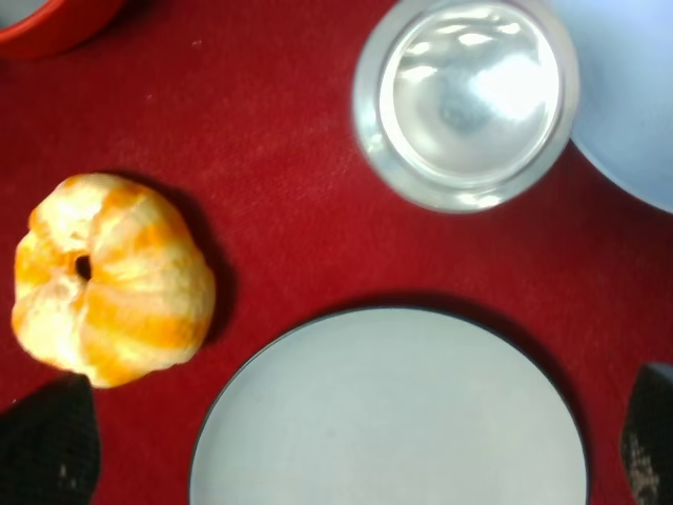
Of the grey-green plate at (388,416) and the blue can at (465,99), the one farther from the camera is the grey-green plate.
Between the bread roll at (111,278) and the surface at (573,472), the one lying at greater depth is the surface at (573,472).
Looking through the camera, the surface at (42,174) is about 35 cm away.
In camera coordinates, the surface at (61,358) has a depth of 34 cm.
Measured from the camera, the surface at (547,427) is 36 cm away.
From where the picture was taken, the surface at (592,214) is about 35 cm away.
